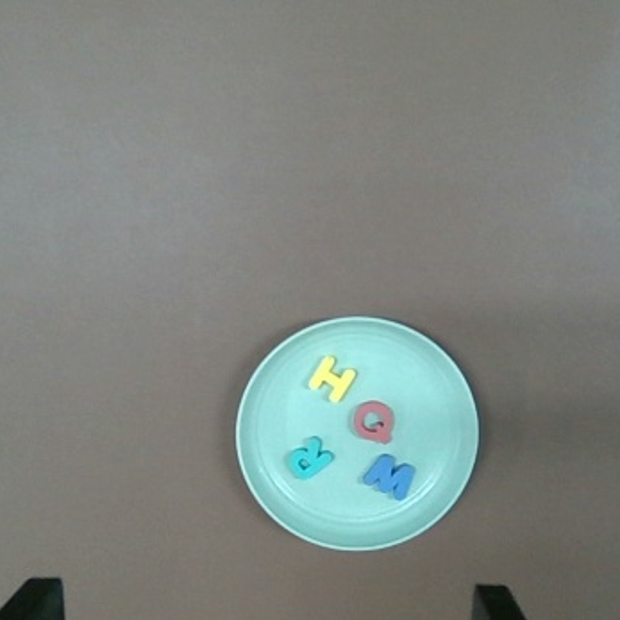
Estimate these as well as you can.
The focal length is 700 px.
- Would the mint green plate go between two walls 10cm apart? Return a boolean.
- False
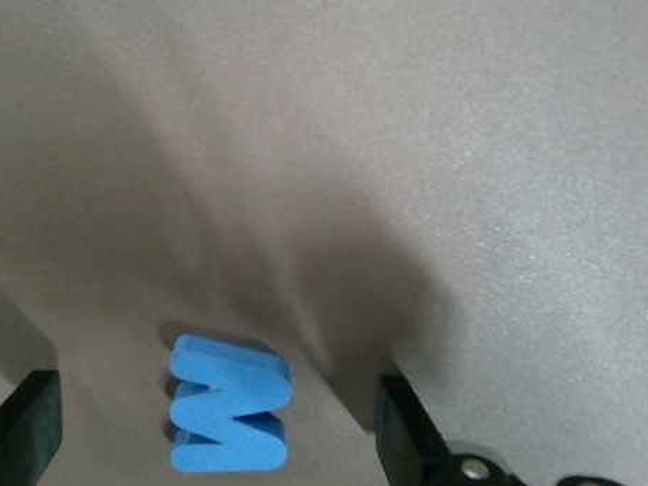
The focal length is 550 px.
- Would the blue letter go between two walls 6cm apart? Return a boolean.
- True
